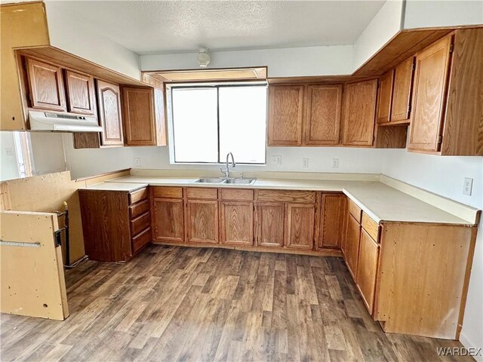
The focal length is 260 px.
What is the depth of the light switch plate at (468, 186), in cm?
182.6
